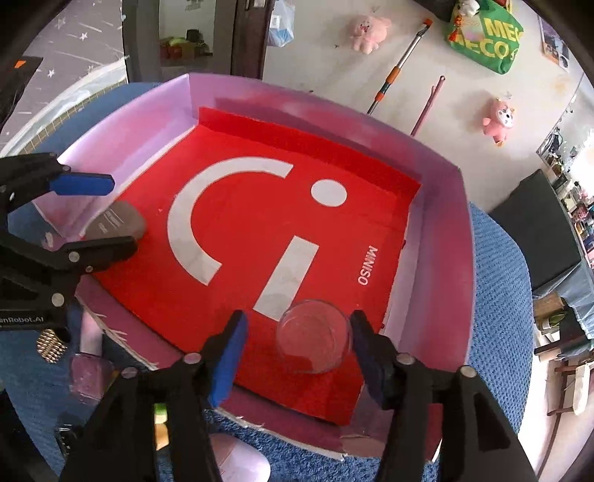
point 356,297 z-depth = 15.5 centimetres
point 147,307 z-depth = 12.8 centimetres
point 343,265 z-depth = 16.6 centimetres
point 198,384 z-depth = 6.8 centimetres
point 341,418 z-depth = 11.2 centimetres
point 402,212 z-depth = 19.6 centimetres
